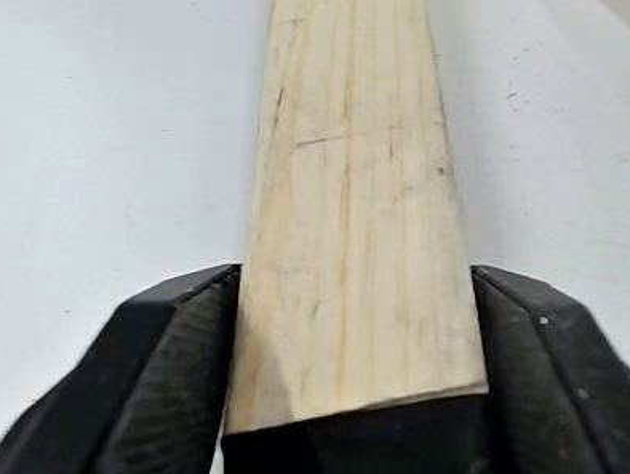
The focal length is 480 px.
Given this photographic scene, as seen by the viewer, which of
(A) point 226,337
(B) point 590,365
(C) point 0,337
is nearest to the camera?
(B) point 590,365

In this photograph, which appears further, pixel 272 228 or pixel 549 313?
pixel 272 228

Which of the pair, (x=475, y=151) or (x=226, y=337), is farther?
(x=475, y=151)

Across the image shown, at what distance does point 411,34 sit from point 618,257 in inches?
2.67

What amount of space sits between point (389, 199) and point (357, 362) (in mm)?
32

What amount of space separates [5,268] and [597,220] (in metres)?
0.139

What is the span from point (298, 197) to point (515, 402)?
0.177 ft

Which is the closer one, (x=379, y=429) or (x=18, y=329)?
(x=379, y=429)

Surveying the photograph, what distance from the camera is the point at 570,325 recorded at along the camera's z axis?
2.49 inches

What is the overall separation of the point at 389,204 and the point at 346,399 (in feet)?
0.120

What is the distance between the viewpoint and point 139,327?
0.069 m

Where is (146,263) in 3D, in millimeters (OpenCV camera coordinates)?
(-39, 6, 119)

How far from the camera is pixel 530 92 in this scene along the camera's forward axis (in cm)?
12.3

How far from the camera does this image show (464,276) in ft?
0.259

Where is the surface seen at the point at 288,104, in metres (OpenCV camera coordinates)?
(-0.006, -0.029, 0.110)

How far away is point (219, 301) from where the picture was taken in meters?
0.082

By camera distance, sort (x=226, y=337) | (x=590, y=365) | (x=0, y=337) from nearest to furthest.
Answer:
(x=590, y=365), (x=226, y=337), (x=0, y=337)

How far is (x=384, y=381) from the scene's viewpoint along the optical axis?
7.3cm

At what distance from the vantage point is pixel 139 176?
13.3 centimetres

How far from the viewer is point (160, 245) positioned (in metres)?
0.119

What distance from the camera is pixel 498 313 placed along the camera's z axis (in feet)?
0.245

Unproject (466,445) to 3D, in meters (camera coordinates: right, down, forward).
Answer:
(0.022, 0.030, 0.067)

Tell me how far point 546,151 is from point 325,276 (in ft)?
0.219
